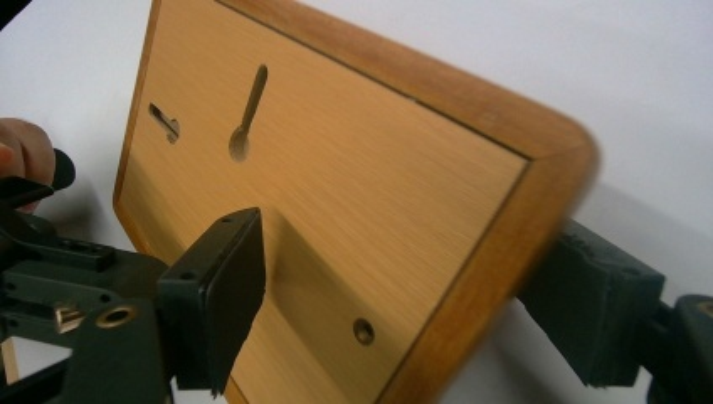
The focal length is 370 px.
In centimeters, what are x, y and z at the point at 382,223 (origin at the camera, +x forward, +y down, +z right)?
(9.1, 0.5, 0.7)

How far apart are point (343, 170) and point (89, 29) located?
0.317 m

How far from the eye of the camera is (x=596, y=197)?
4.83 inches

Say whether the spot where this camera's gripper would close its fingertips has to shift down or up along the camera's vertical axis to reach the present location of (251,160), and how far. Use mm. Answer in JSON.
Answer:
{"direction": "up", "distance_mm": 22}

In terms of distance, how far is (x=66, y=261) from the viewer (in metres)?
0.110

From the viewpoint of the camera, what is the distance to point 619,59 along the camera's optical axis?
0.138m

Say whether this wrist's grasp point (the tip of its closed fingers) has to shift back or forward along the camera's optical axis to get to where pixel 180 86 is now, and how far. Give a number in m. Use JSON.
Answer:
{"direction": "forward", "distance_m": 0.035}

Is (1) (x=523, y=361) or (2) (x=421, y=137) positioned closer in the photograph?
(2) (x=421, y=137)

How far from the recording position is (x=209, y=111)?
0.136 metres

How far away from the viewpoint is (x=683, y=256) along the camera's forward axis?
10.9cm

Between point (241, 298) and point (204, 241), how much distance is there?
0.015m

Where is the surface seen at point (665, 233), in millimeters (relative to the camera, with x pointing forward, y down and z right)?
(112, 9, 96)

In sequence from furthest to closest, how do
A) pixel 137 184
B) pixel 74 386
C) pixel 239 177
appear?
pixel 137 184, pixel 239 177, pixel 74 386

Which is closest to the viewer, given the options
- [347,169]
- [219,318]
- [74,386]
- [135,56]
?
[74,386]

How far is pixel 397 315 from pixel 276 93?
0.075m

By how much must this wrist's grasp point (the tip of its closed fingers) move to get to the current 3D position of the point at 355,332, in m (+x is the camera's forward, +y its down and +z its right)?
(-0.015, 0.026, -0.009)

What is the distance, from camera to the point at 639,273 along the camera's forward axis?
0.206 ft

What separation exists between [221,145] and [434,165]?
84 mm

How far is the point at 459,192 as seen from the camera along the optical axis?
0.254 ft

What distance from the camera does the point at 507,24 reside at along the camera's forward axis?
0.161m

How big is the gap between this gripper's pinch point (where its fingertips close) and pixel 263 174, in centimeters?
4.3

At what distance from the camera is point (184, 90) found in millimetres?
146

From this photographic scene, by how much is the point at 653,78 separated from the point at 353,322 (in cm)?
13.7

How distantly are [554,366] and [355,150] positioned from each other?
0.088 m

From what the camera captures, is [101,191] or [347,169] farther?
[101,191]

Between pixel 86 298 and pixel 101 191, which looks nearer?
pixel 86 298

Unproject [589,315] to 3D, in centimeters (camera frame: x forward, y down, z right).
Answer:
(6.7, 2.1, 4.4)
